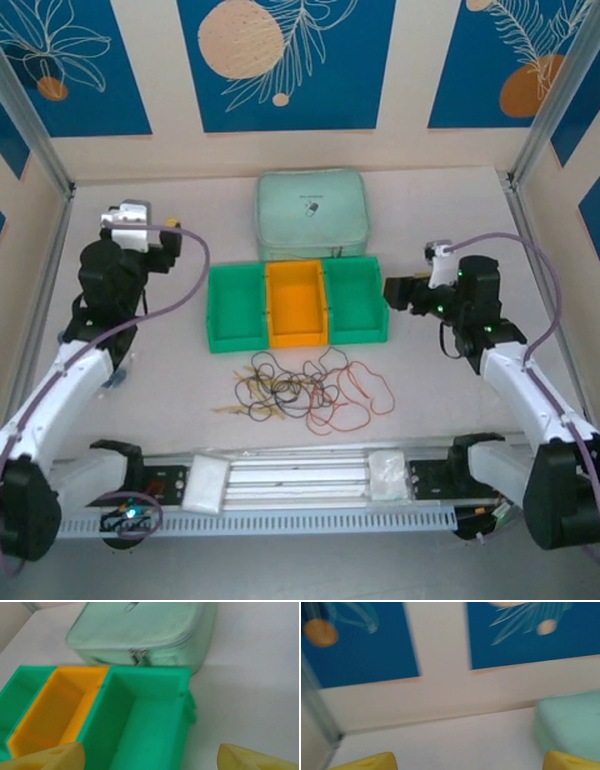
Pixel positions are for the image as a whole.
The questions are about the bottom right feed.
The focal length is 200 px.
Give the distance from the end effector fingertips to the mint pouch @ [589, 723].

The separation between the fingertips and the mint pouch @ [589, 723] measures 36.2 cm.

